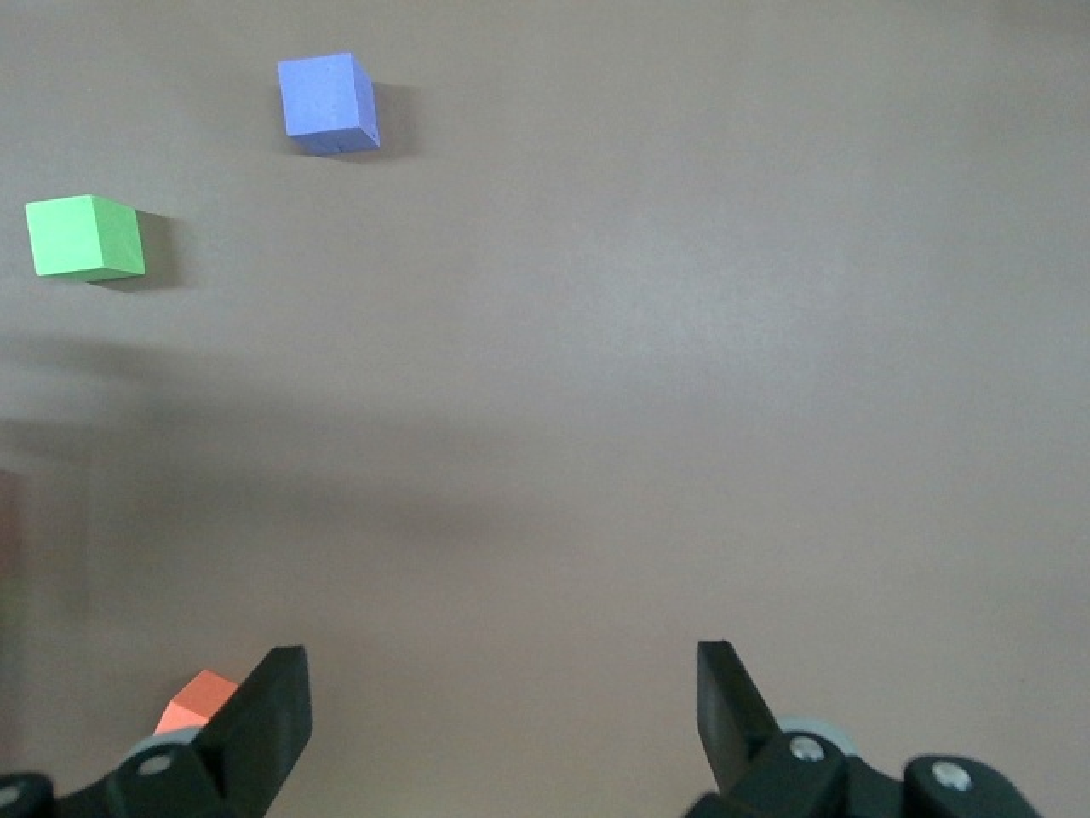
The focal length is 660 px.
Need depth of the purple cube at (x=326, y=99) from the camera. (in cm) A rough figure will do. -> 54 cm
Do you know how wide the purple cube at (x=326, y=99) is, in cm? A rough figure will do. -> 8 cm
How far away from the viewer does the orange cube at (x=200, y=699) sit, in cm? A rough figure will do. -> 61 cm
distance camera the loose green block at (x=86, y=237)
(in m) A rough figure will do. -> 0.54 m
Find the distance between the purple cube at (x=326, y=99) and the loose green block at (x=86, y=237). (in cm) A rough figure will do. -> 23 cm
